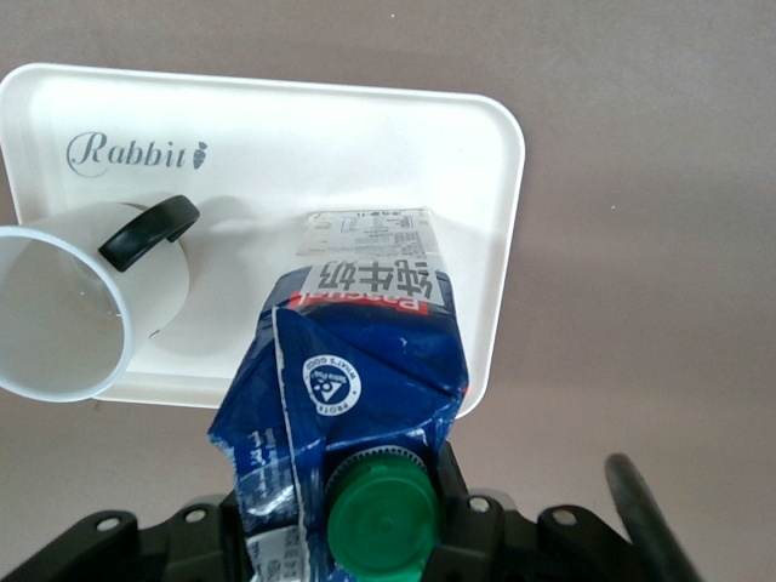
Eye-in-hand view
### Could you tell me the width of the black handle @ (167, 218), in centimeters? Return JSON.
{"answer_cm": 1.6}

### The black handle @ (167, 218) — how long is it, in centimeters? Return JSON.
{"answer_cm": 5.4}

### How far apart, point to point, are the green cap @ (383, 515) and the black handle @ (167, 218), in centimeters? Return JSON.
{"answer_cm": 18.9}

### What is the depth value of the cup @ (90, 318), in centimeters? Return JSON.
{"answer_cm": 29.9}

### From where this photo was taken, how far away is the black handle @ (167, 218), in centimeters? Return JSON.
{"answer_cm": 23.8}

